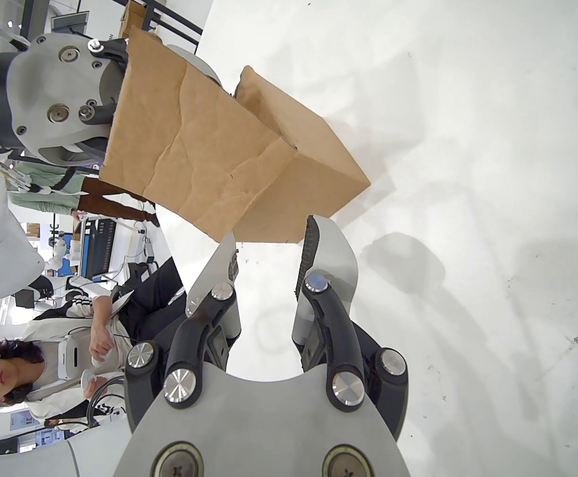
### Give me the depth of the carton at x=212, y=149. Give it in inches.
4.4 inches.

### How far away from the viewer does the surface at x=30, y=302 sit (inches)?
77.3 inches.

### If you measured from the camera, would the surface at x=145, y=304 or the surface at x=430, y=65 be closer?
The surface at x=430, y=65.

